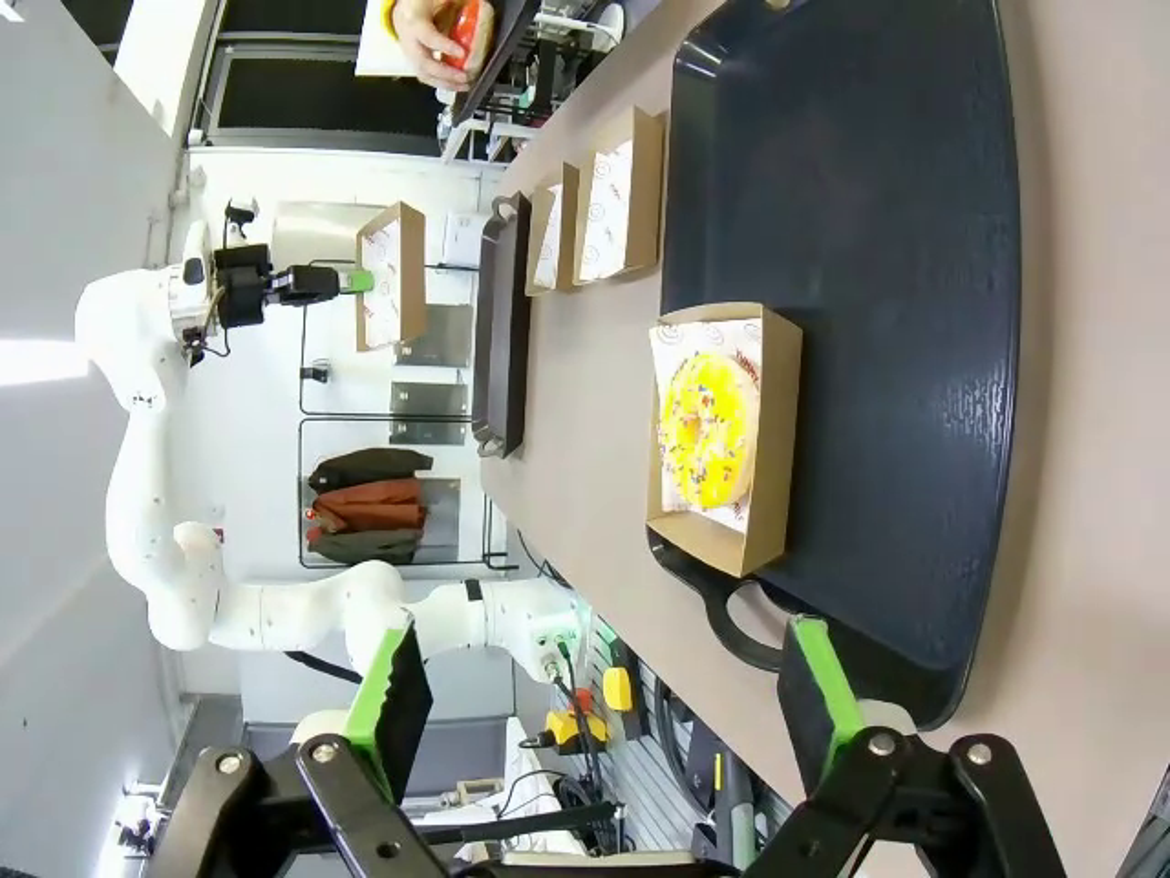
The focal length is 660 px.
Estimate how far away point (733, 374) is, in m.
0.362
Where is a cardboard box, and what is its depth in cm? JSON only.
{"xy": [733, 553], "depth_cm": 36.9}
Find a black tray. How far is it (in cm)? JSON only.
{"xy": [843, 192], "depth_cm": 30.8}
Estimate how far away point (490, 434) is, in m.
1.130
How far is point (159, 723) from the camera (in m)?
3.372
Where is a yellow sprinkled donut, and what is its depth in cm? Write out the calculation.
Position in the image: (708, 419)
Endpoints: (700, 505), (715, 356)
Apparent span = sqrt((715 - 700)**2 + (505 - 356)**2) = 150 px
True span ~ 8.8 cm
Distance from the camera = focal length * true span / apparent span = 660 * 8.8 / 150 = 38.7 cm
